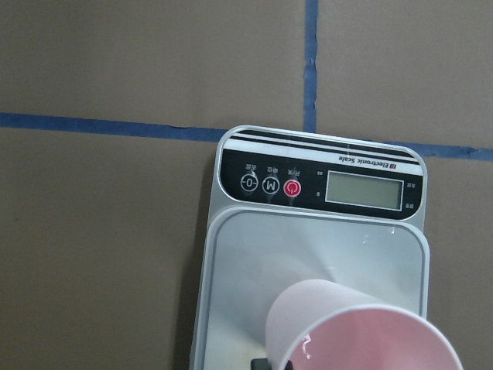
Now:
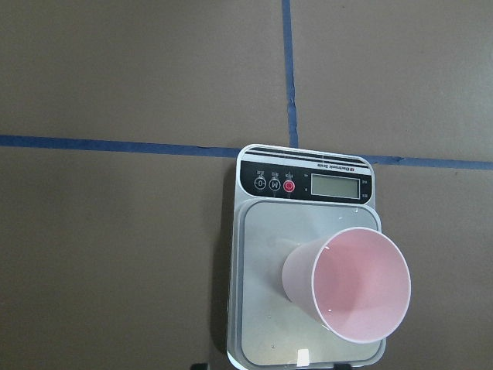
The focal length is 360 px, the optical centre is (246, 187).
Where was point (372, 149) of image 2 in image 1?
[429, 135]
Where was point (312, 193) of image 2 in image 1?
[327, 199]
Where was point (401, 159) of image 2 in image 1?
[473, 151]
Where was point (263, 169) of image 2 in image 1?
[255, 163]
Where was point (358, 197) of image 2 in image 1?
[399, 208]
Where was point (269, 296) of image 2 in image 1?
[246, 349]
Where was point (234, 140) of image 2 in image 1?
[221, 118]
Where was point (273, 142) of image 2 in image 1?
[277, 122]
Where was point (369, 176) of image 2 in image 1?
[419, 178]
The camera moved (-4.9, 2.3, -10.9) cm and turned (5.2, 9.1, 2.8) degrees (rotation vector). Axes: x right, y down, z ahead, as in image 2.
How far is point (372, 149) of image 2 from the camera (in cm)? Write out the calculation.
Match in image 1: (429, 135)
Lens distortion: small
Corrected for the turn = (429, 135) rotated by (-5.2, -9.1, -2.8) degrees = (359, 163)
Shift in y = 163 - 149 = 14 px
Pixels from centre = 163 - 187 = -24 px
Depth = (focal length × move down - pixels from centre × move ahead) / shift = (360 × 2.3 - (-24) × (-10.9)) / 14 = (828 - 261.6) / 14 = 566.4 / 14 = 40.5 cm
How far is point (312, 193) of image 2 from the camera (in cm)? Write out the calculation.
Match in image 1: (327, 199)
Lens distortion: small
Corrected for the turn = (327, 199) rotated by (-5.2, -9.1, -2.8) degrees = (270, 229)
Shift in x = 270 - 312 = -42 px
Pixels from centre = 270 - 246 = 24 px
Depth = (focal length × move right - pixels from centre × move ahead) / shift = (360 × (-4.9) - 24 × (-10.9)) / (-42) = (-1764 - (-261.6)) / (-42) = -1502.4 / (-42) = 35.8 cm
